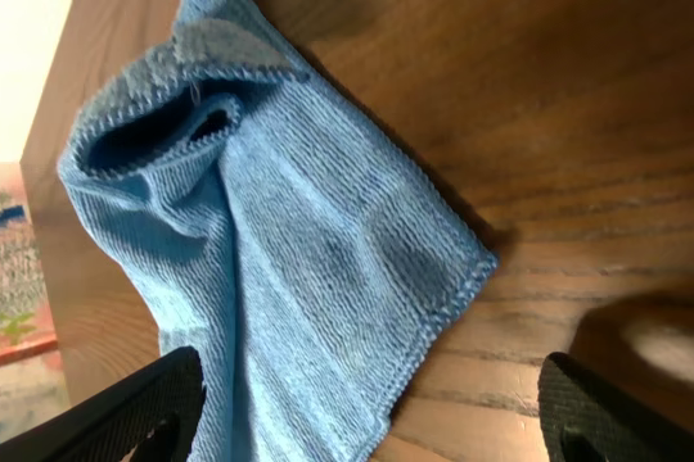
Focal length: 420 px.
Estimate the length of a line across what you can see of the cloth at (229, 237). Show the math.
Real size ≈ 12.6 cm
Endpoints: (92, 100), (394, 402)
Size in the image = √((394 − 92)² + (402 − 100)²) = 427 px
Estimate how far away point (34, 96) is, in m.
0.573
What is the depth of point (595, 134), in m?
0.087
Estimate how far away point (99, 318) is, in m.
0.472
